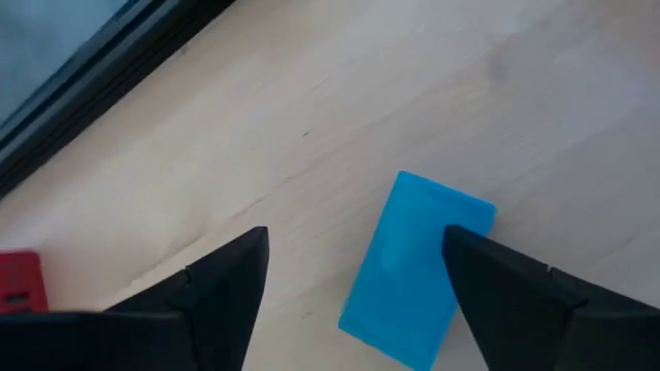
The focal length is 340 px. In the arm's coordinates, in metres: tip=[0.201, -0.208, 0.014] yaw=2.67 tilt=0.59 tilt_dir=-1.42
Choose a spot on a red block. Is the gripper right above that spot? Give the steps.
Red block: at (22, 278)
Going straight down, the gripper lands at: (370, 238)
Offset right in the image ≈ -0.202 m
Offset up in the image ≈ -0.028 m
Image right, in the arm's axes = (cos(yaw), sin(yaw)) = (cos(2.67), sin(2.67)) = (-0.891, 0.454)
Image up, in the arm's axes = (-sin(yaw), cos(yaw)) = (-0.454, -0.891)
Move = offset right · image right + offset up · image up = -0.202 · (-0.891, 0.454) + (-0.028) · (-0.454, -0.891) = (0.193, -0.067) m
Goal = tip + move = (0.201, -0.208) + (0.193, -0.067) = (0.394, -0.275) m
Length of the move = √(0.193² + (-0.067)²) = 0.204 m
Lined up (within 0.02 m)? 0.204 ≥ 0.02, so no
